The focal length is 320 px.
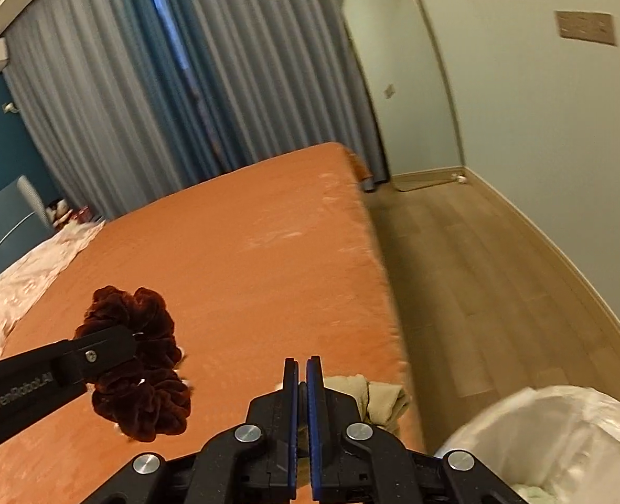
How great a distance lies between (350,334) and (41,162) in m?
2.740

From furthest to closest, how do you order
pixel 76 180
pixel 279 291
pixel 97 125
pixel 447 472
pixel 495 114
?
pixel 76 180
pixel 97 125
pixel 495 114
pixel 279 291
pixel 447 472

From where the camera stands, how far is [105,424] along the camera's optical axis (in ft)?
1.402

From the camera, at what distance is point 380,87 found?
1770 millimetres

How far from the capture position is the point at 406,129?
1.885 m

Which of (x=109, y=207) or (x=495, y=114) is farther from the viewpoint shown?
(x=109, y=207)

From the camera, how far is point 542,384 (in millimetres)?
706

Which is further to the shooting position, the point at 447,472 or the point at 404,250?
the point at 404,250

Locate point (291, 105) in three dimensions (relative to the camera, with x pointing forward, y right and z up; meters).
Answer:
(1.820, -0.107, 0.888)

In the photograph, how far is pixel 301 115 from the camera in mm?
1864

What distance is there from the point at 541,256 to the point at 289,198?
106.4cm

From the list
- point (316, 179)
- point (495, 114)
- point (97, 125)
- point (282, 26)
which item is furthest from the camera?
point (97, 125)

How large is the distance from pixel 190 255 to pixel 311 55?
57.14 inches

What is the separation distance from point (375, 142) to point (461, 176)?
0.591 metres

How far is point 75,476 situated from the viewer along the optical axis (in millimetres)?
333

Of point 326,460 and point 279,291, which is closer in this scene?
point 326,460

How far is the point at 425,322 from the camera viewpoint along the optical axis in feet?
3.471

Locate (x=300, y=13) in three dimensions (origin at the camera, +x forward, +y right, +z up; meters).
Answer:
(1.529, -0.043, 1.403)

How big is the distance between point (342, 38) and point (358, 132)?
609 mm

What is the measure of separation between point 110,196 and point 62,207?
0.447 metres

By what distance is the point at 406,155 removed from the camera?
1965 millimetres

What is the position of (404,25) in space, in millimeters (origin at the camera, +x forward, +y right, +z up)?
(1575, 570, 1396)

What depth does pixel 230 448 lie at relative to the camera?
0.221ft
